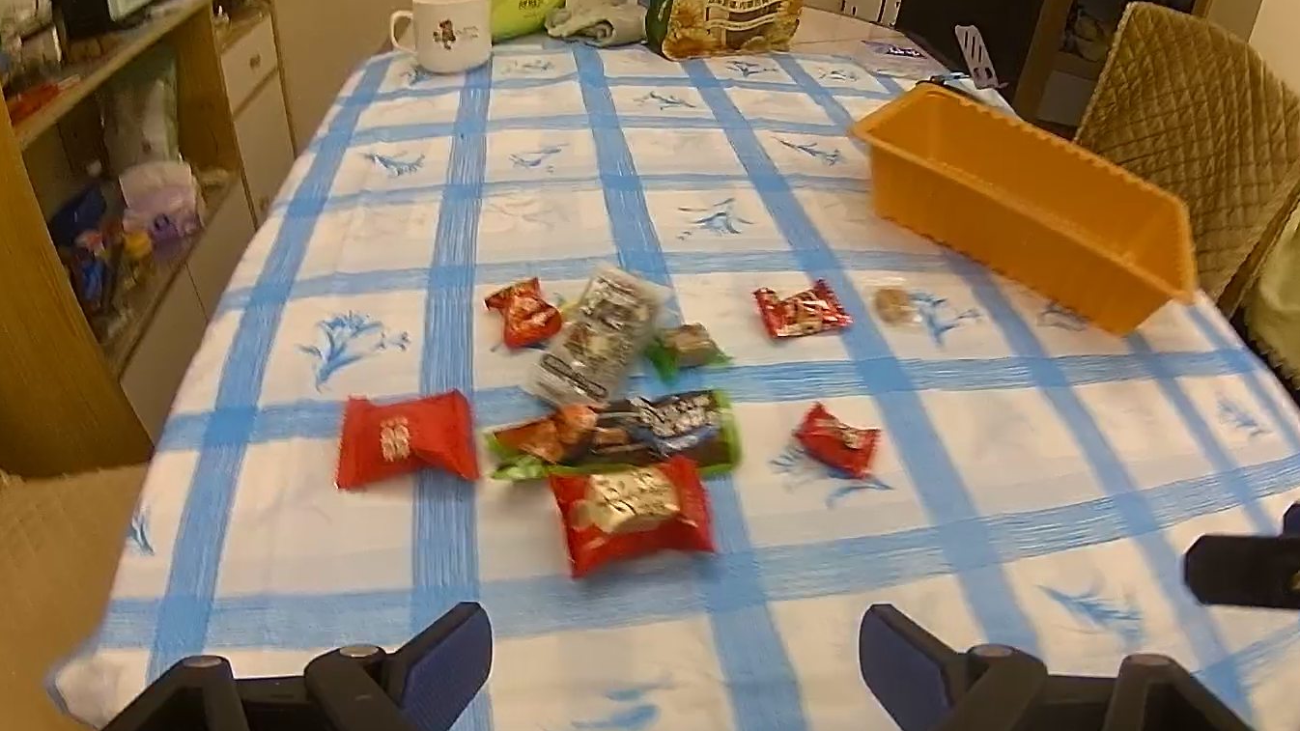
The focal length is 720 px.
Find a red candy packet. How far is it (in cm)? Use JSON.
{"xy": [649, 510], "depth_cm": 28.0}
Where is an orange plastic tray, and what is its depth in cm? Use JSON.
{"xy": [1084, 239], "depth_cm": 40.7}
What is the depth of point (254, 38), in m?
1.072
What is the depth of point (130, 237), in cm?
82.0
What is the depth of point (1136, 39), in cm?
86.0
